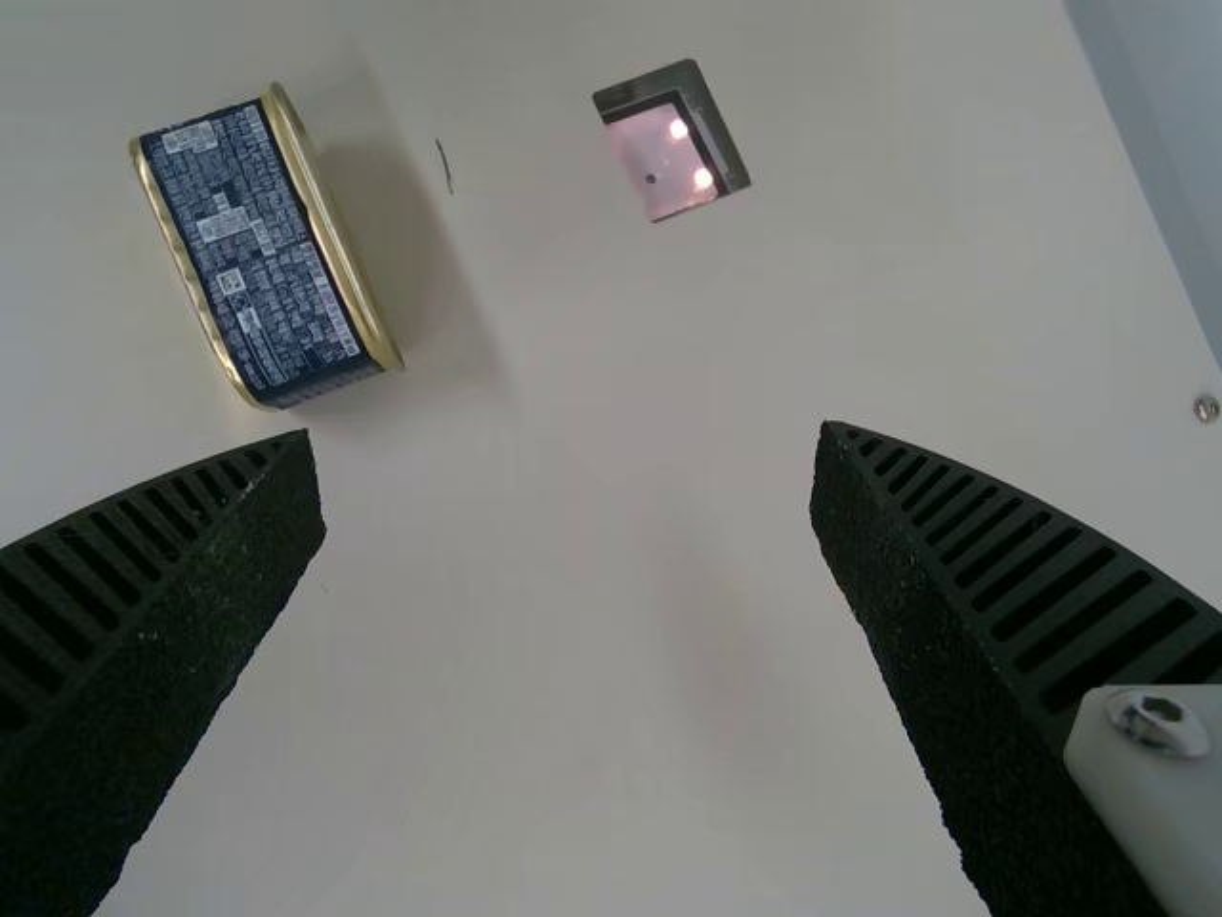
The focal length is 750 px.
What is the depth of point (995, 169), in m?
0.359
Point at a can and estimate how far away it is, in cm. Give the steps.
Location: (239, 199)
Opposite edges: (205, 115), (323, 392)
Span in pixels = √((323 - 205)² + (392 - 115)²) = 301 px
Real span ≈ 9.5 cm
Depth = focal length · real span / span in pixels = 750 · 9.5 / 301 = 23.7 cm
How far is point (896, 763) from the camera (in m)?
0.329
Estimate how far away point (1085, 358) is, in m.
0.363
